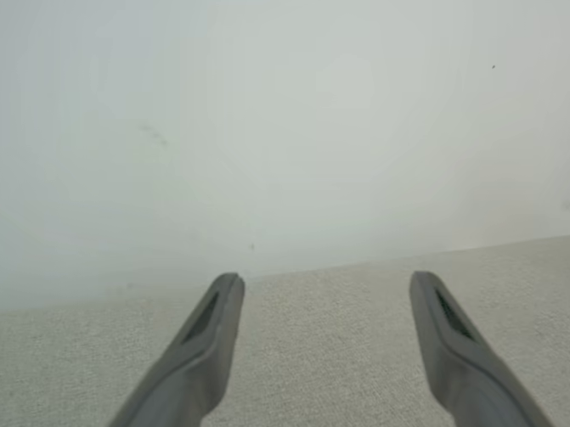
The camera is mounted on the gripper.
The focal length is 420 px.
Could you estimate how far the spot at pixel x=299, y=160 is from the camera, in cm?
62.0

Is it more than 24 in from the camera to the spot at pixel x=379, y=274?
no

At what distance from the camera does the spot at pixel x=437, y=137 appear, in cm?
70.0

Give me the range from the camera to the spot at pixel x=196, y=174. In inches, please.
22.5

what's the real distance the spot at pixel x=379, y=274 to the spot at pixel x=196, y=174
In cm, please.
29.4

